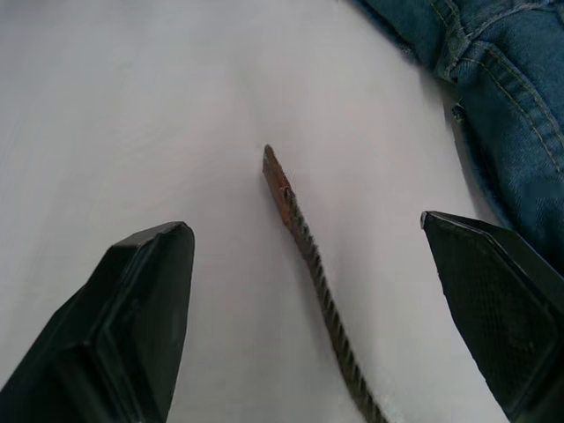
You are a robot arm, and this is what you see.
Q: quick check: pixel (559, 236) or pixel (181, 311) closer to cam?
A: Pixel (181, 311).
Q: Give me the depth of pixel (552, 165).
A: About 17.3 cm.
Q: For pixel (299, 96) and pixel (394, 392), how much farther from the camera is the first?
A: About 8.4 cm.
Q: Need the farther of pixel (480, 302) and pixel (539, 143) from the camera.
A: Pixel (539, 143).
